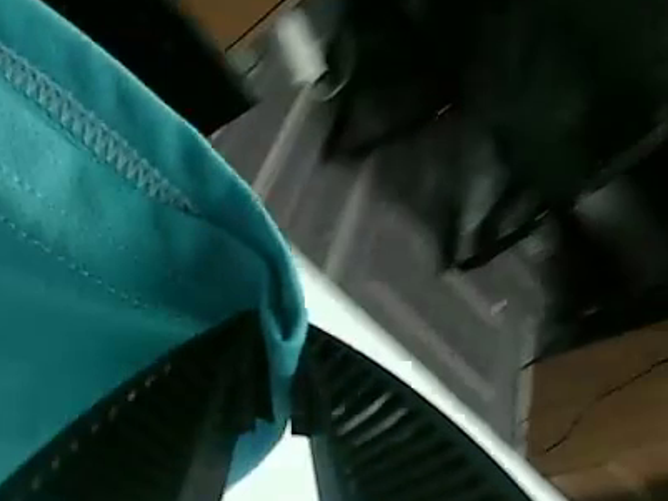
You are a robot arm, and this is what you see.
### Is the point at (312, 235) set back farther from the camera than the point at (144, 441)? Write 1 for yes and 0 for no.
1

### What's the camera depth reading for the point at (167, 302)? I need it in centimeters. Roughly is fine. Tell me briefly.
Estimated at 15cm.

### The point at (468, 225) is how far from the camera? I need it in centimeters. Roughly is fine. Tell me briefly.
Roughly 204cm.

